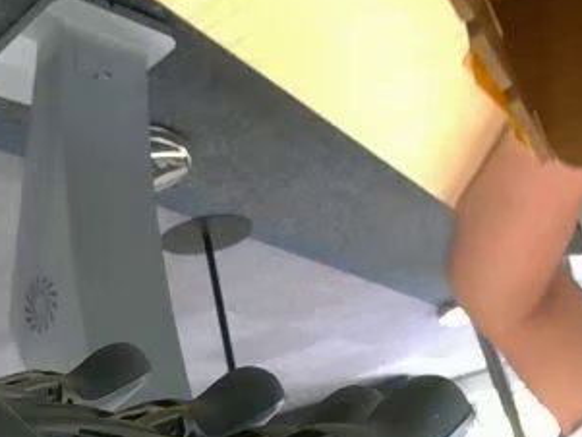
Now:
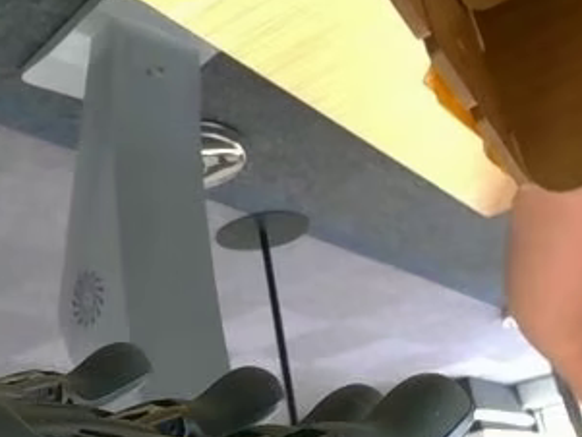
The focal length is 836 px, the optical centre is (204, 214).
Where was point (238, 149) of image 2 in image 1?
[184, 153]
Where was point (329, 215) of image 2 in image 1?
[272, 218]
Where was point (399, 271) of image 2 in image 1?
[339, 272]
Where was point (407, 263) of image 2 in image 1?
[346, 264]
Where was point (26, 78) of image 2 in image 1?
out of view
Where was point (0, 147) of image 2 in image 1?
out of view
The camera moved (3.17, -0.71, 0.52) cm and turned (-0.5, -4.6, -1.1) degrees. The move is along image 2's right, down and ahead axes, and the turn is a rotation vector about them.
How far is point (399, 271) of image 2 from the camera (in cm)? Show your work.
In image 1: (339, 272)
Lens distortion: small
With the camera's turn undone = (339, 272) rotated by (0.5, 4.6, 1.1) degrees = (408, 269)
Shift in x = 408 − 399 = 9 px, too small to triangulate
Depth by eye ≈ 318.1 cm
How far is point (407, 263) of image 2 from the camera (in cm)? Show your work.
In image 1: (346, 264)
Lens distortion: small
With the camera's turn undone = (346, 264) rotated by (0.5, 4.6, 1.1) degrees = (415, 261)
Shift in x = 415 − 407 = 8 px, too small to triangulate
Depth by eye ≈ 310.2 cm
